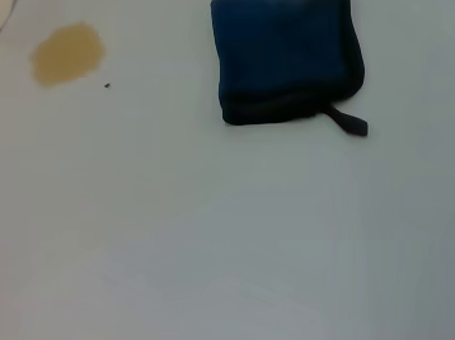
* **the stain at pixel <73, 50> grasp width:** 5 cm.
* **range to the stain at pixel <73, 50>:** 61 cm.
